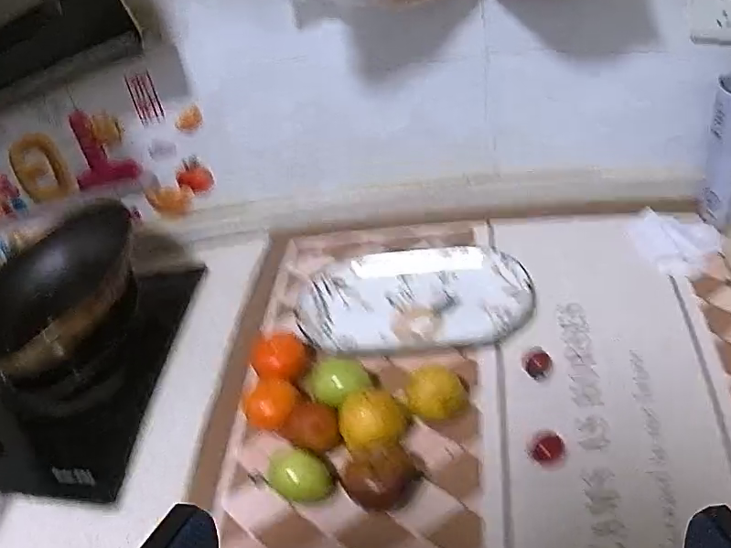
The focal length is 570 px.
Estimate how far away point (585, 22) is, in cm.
59.2
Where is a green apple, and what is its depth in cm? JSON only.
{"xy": [298, 476], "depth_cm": 49.7}
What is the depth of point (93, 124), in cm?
66.6
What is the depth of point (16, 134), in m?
0.653
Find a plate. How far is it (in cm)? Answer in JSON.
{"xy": [425, 298], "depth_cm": 67.6}
